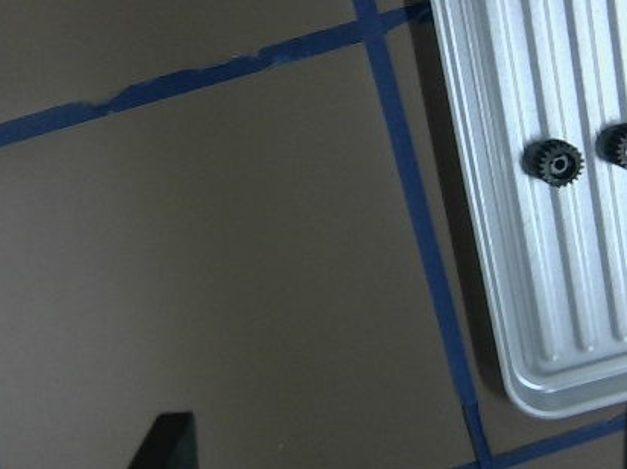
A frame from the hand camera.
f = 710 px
Input: What's the grasp width for the small black toothed bearing gear at (554, 161) (m)?
Output: 0.026
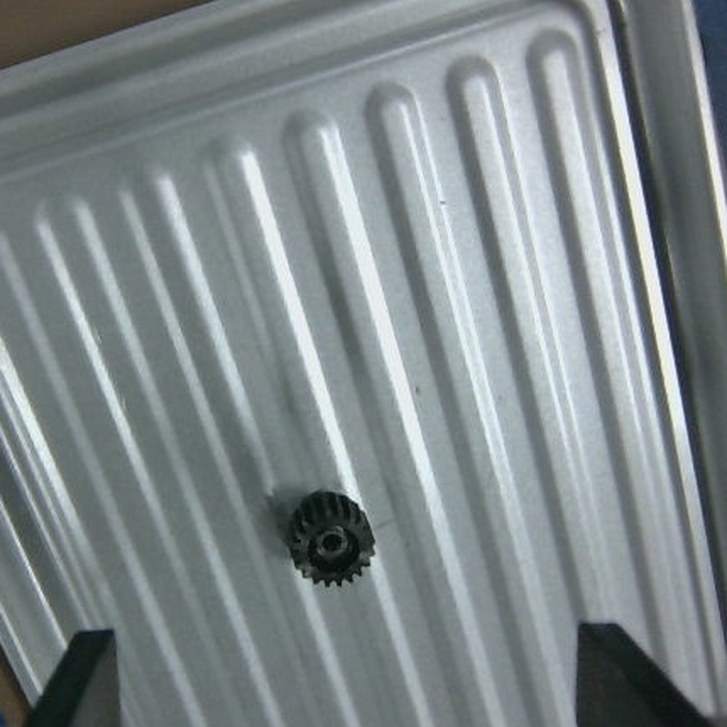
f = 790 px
Input: What's the grasp width for the gear at (332, 540) (m)?
Output: 0.021
